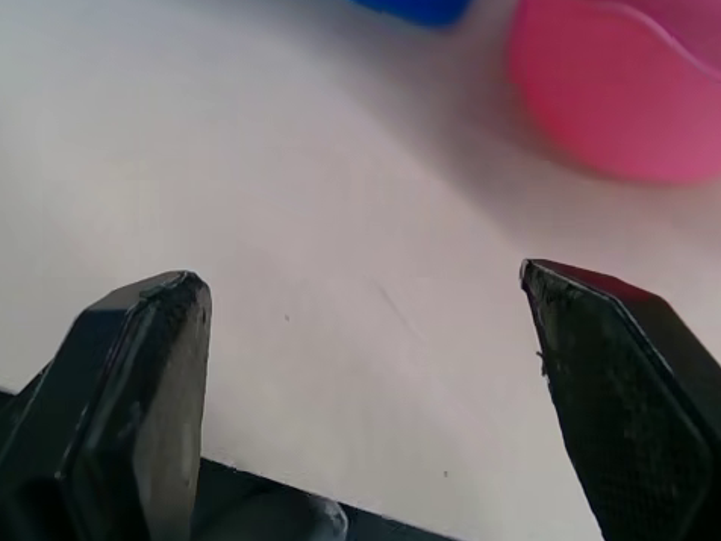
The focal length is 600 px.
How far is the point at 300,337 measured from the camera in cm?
18.7

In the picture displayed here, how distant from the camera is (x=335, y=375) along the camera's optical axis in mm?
183

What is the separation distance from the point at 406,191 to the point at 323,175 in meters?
0.03

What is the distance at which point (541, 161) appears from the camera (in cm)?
19.9

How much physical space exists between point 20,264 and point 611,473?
0.19 metres

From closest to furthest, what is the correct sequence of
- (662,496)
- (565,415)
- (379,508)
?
(662,496) < (565,415) < (379,508)

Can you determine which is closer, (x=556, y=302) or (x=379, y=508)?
(x=556, y=302)

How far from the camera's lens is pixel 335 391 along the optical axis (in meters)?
0.18

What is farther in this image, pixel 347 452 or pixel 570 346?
pixel 347 452

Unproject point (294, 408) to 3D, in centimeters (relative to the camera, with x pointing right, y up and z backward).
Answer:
(-2.0, -4.1, -18.0)

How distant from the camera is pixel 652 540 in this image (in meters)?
0.07

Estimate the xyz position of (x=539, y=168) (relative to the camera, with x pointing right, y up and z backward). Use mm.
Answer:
(59, 34, -199)

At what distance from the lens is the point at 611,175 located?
19.6 cm

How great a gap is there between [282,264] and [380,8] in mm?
105

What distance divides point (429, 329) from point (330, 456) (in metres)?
0.05

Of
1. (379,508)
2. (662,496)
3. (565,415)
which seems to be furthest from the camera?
(379,508)

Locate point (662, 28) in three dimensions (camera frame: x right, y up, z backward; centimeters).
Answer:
(6.9, 5.6, -13.7)

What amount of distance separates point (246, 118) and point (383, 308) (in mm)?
85

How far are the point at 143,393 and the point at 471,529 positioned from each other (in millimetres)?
127

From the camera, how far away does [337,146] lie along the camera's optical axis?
205 millimetres

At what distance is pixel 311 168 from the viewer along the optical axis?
203mm

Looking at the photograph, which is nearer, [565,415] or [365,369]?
[565,415]

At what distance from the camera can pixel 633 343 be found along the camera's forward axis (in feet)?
0.23
